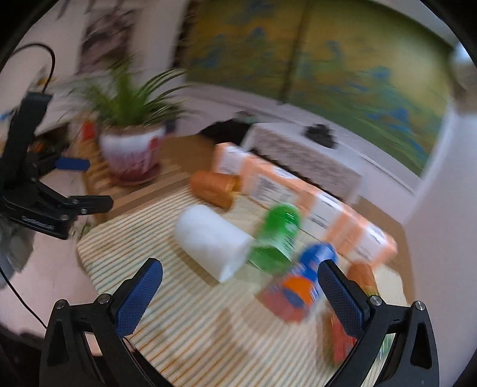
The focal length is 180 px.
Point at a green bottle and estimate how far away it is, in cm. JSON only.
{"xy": [272, 249], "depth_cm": 23.8}
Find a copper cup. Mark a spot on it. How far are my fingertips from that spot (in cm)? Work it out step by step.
Where the fingertips would meet: at (241, 256), depth ≈ 12.9 cm
Copper cup: at (219, 190), depth ≈ 32.8 cm
Forward = object depth - fingertip depth = 32.8 - 12.9 = 19.9 cm
Right of the fingertips ≈ -3.7 cm
Down from the fingertips ≈ -6.5 cm
Distance = √(forward² + right² + down²) = √(19.9² + (-3.7)² + (-6.5)²) = 21.3 cm
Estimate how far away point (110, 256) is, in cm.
21.9
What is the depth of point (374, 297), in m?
0.061
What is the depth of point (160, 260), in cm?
24.4
